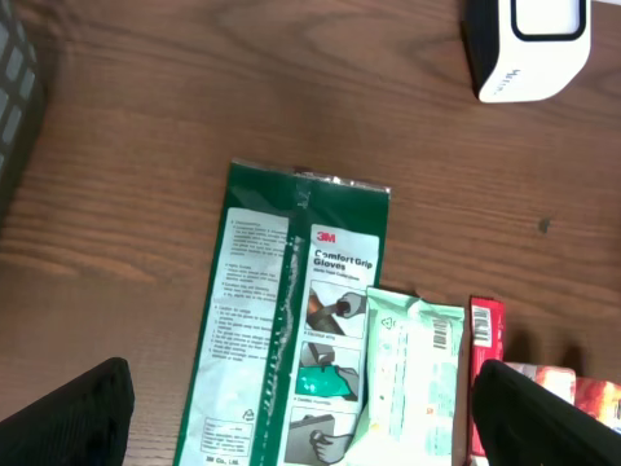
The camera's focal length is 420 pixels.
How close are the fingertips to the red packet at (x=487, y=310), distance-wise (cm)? 30.8 centimeters
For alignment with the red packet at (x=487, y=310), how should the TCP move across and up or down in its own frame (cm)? 16.0 centimeters to the right; 14.3 centimeters down
